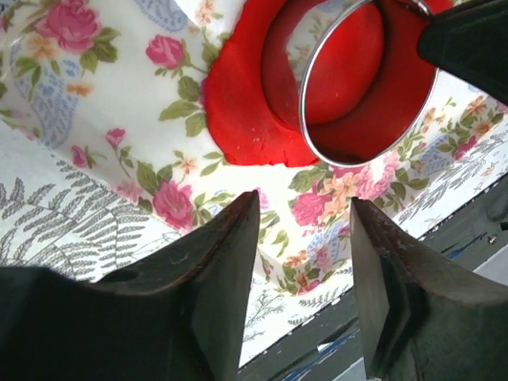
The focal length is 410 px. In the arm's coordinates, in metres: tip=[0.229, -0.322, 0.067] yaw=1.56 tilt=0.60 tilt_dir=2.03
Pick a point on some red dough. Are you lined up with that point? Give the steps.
Red dough: at (255, 139)
Where the gripper would land if lowered vertically: (248, 142)
Offset right in the picture ≈ 0.003 m
Offset up in the picture ≈ 0.000 m
Picture right, in the arm's axes = (cos(yaw), sin(yaw)) = (cos(1.56), sin(1.56)) = (0.011, 1.000)
Picture up, in the arm's axes = (-sin(yaw), cos(yaw)) = (-1.000, 0.011)
Move = offset right × picture right + offset up × picture up = 0.003 × (0.011, 1.000) + 0.000 × (-1.000, 0.011) = (0.000, 0.003) m
New position = tip + move = (0.229, -0.322) + (0.000, 0.003) = (0.229, -0.319) m
Length of the move = √(0.000² + 0.003²) = 0.003 m
Lined up (within 0.02 m)? 0.003 < 0.02, so yes
